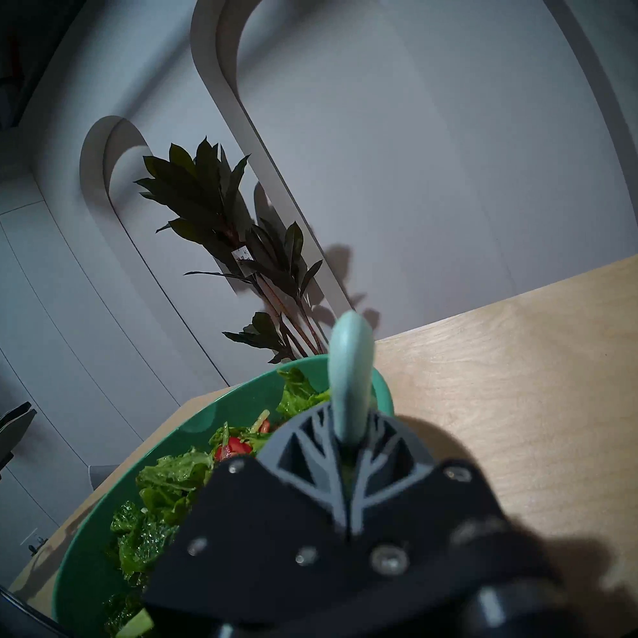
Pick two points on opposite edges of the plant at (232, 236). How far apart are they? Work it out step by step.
Real size ≈ 107.3 cm
Opposite edges: (171, 144), (306, 347)
Size in the image = sqrt((306 - 171)^2 + (347 - 144)^2) = 244 px
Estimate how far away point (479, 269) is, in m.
1.409
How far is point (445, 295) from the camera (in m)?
1.518
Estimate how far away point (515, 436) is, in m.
0.181
